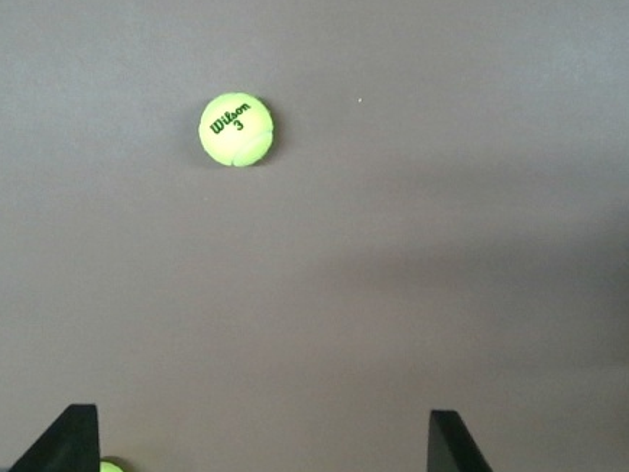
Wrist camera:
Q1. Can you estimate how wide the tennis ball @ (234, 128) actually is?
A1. Maybe 2.6 inches.

